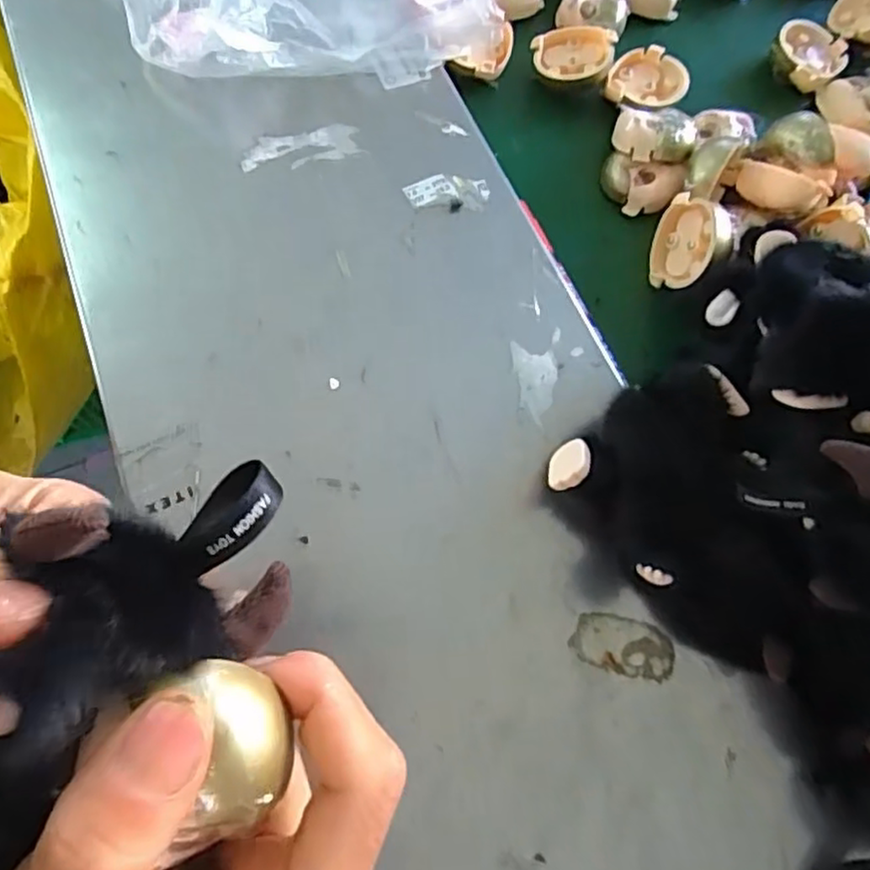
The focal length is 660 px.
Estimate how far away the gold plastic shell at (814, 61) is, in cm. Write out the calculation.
Endpoints: (779, 30), (843, 72)
Actual size ~ 5.2 cm
Size in pixels = sqrt((843 - 779)**2 + (72 - 30)**2) = 77 px
Depth = focal length * actual size / size in pixels = 660 * 5.2 / 77 = 44.6 cm
